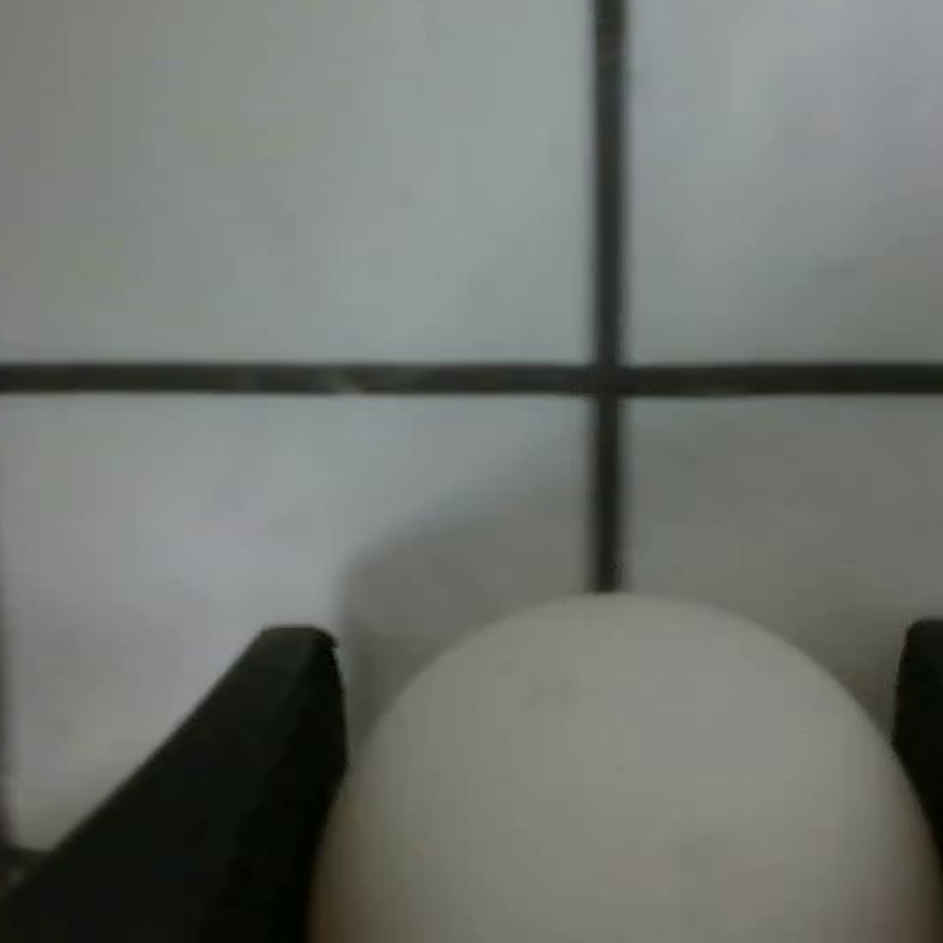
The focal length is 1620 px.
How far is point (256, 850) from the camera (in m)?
0.091
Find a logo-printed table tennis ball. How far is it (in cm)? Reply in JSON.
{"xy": [625, 784], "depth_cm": 8.8}
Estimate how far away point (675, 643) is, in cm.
9.8
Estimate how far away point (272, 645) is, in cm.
11.2
